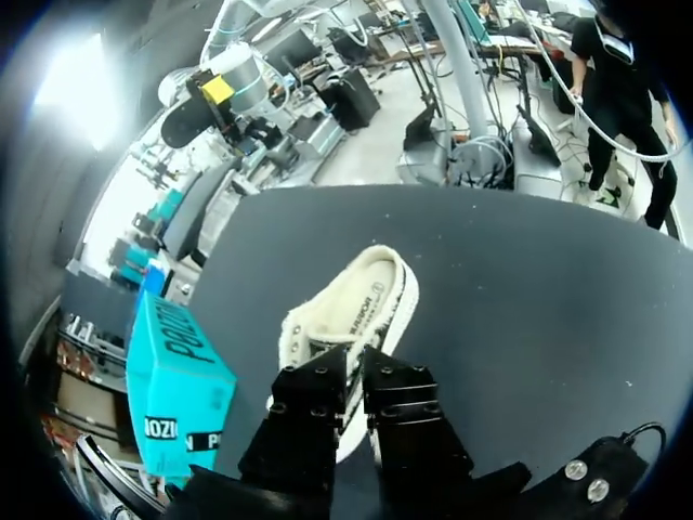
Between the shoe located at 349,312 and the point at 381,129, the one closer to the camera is the shoe located at 349,312.
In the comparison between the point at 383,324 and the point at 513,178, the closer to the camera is the point at 383,324.
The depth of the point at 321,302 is 23 cm.
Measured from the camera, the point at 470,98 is 63 cm away.
